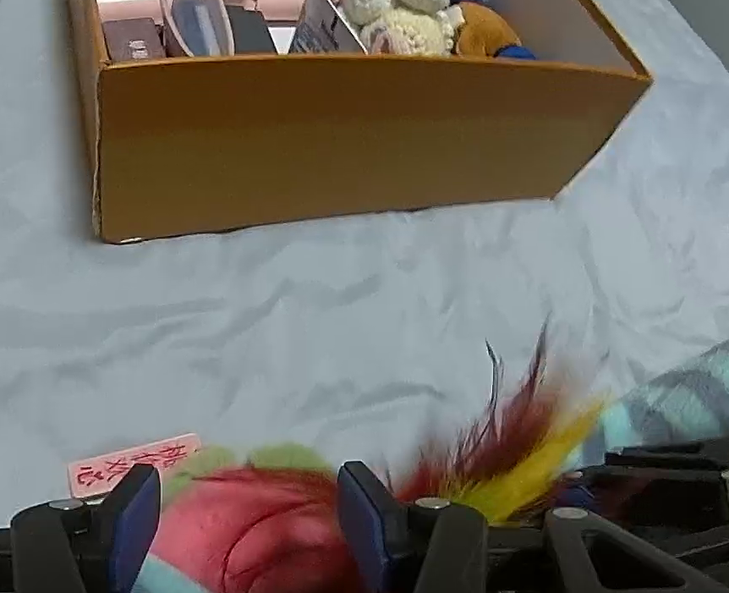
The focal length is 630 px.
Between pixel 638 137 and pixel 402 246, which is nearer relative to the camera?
pixel 402 246

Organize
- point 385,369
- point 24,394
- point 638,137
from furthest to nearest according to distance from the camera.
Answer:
point 638,137 > point 385,369 > point 24,394

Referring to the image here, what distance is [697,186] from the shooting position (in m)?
0.505

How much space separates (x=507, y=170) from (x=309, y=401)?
17.9cm

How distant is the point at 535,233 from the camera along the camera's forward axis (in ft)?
1.279

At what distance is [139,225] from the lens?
28.1 cm

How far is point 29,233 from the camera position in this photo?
0.905 ft

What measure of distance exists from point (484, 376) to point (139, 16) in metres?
0.298

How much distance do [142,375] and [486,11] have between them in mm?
308

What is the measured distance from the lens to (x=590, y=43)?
0.358 m

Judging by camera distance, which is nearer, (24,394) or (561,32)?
(24,394)

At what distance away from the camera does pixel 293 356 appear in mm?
295

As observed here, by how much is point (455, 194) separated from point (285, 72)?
0.157 meters

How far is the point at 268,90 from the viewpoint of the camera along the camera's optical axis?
0.236 meters

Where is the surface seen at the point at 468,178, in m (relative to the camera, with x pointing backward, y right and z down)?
(-0.353, 0.060, -0.067)

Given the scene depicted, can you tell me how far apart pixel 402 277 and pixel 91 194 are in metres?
0.168

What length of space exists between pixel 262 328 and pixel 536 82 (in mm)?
182

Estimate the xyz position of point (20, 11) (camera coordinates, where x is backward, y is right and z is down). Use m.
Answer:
(-0.345, -0.219, -0.197)

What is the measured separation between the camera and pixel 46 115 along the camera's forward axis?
31.1 centimetres

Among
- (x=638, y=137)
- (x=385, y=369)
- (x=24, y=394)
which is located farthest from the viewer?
(x=638, y=137)

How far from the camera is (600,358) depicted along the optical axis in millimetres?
362

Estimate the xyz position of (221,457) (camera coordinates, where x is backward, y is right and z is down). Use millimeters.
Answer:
(-259, -60, 69)

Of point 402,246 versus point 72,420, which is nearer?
point 72,420
